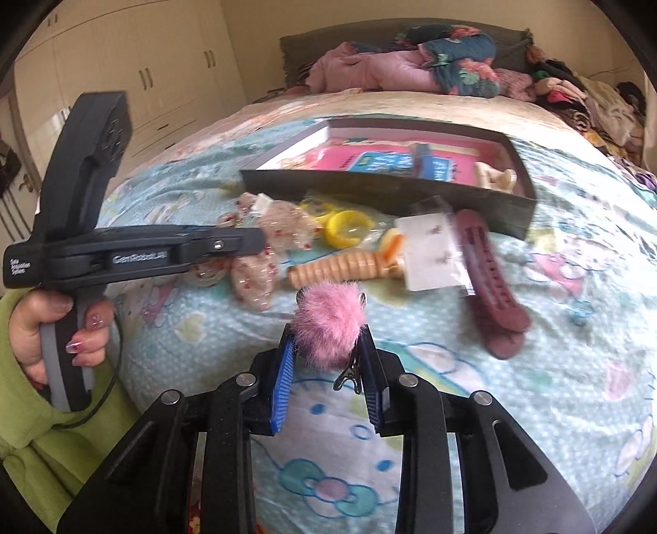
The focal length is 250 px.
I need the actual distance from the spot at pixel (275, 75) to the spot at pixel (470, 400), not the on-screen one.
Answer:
294.8 centimetres
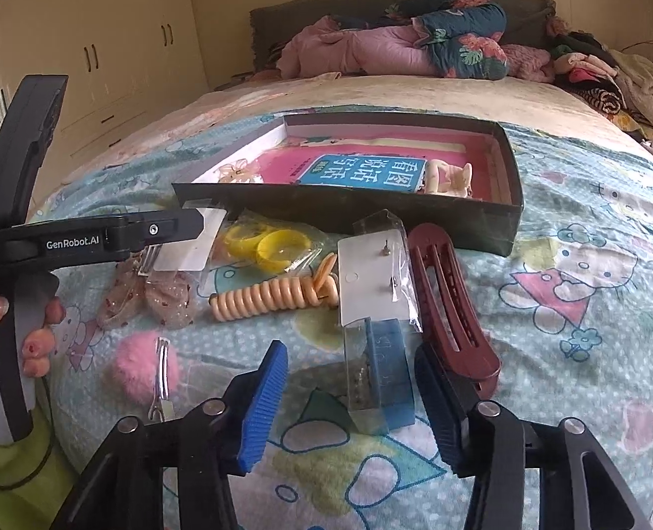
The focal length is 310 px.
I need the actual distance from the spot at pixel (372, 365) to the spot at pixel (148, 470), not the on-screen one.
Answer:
8.8 centimetres
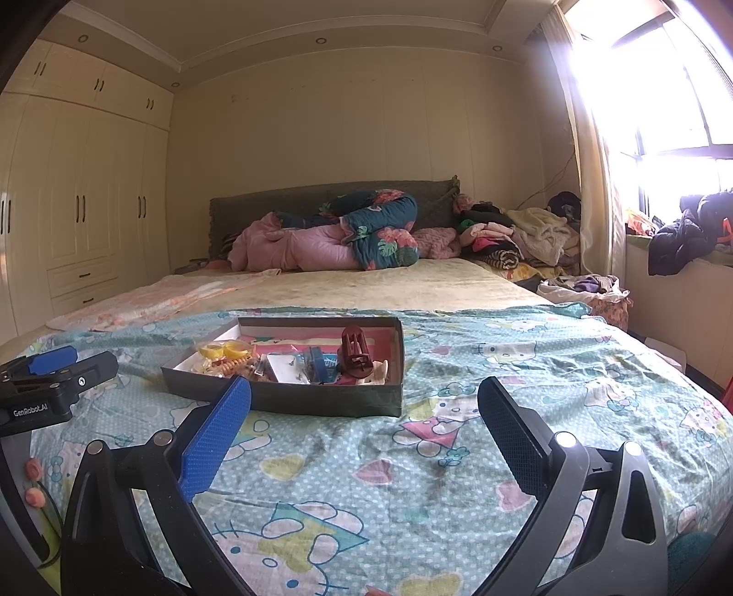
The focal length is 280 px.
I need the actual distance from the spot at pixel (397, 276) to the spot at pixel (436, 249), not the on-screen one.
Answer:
68.8 centimetres
